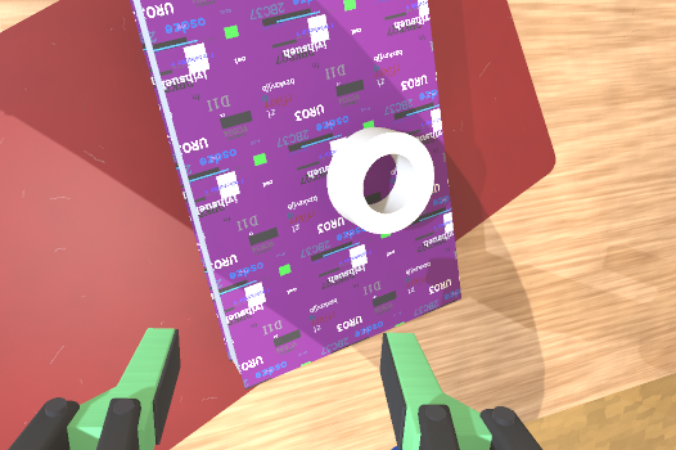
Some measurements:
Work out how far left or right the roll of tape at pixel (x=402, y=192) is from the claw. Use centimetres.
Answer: right: 6.5
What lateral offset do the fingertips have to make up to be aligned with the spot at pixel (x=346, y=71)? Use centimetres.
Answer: right: 3.2
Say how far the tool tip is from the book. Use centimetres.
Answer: 14.8
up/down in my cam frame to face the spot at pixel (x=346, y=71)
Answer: up
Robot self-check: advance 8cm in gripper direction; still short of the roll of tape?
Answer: yes
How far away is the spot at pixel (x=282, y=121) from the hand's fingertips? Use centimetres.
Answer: 15.1
